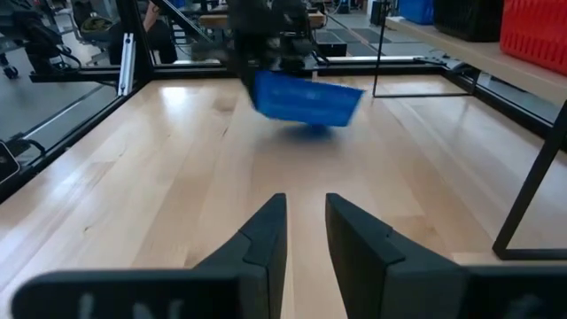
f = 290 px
<question>Fingertips: closer than 9.9 inches to the blue basket at (298, 100)? Return a boolean.</question>
<answer>false</answer>
<question>left or right for the black basket at (467, 19)</question>
<answer>right</answer>
<question>Report the distance the red basket at (534, 19) lies ahead of the fingertips along the gripper's heading. In inches, please.</question>
<answer>about 6.3 inches</answer>
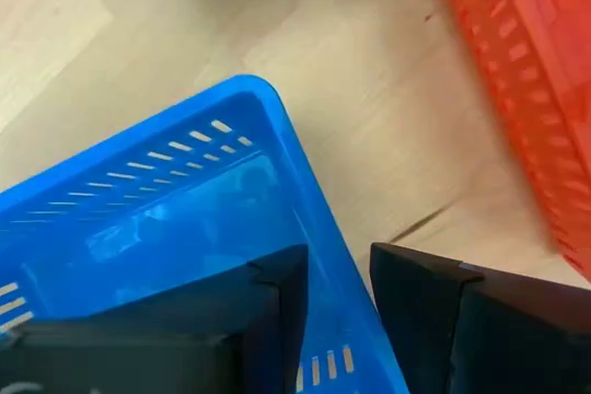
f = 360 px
<question>Fingertips: closer than 10 inches to the red basket at (575, 58)? Return a boolean.</question>
<answer>true</answer>
<question>left or right for the blue basket at (187, 196)</question>
<answer>left</answer>
<question>Report the distance the blue basket at (187, 196) lies ahead of the fingertips along the gripper's heading. In inches, please.</question>
<answer>about 1.6 inches</answer>
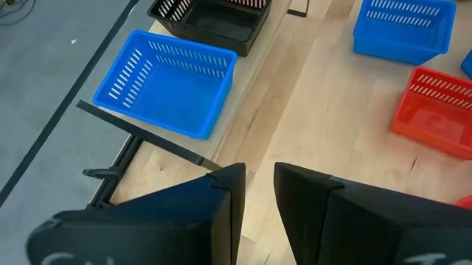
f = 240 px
<question>Fingertips: closer than 5.8 inches to the black basket at (220, 23)? Return a boolean.</question>
<answer>false</answer>
<question>left or right for the blue basket at (166, 85)</question>
<answer>left</answer>
<question>Report the distance the blue basket at (166, 85) lies ahead of the fingertips along the gripper's heading. In inches, please.</question>
<answer>about 9.4 inches</answer>
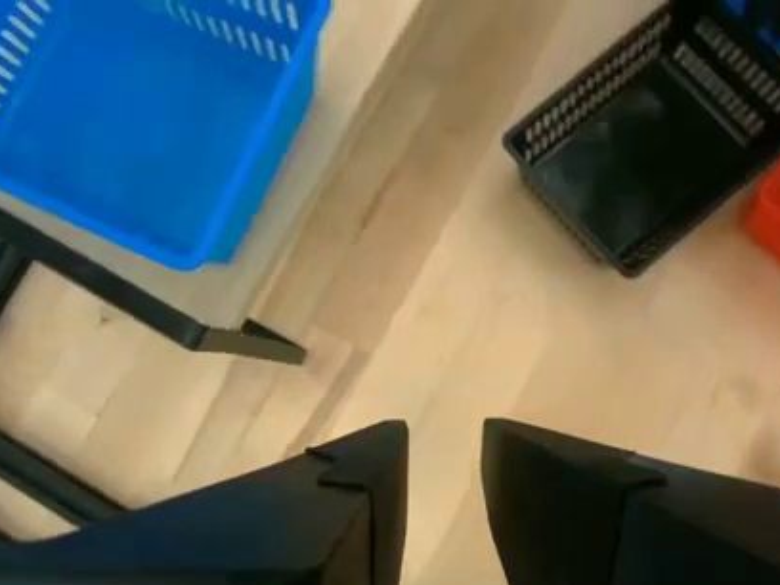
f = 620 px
<question>Fingertips: closer than 16 inches to the blue basket at (113, 106)? Return a boolean.</question>
<answer>true</answer>
<question>left or right for the black basket at (687, 108)</question>
<answer>right</answer>
<question>Report the distance the black basket at (687, 108) lies ahead of the fingertips along the gripper's heading. In inches, please.</question>
<answer>about 13.4 inches</answer>
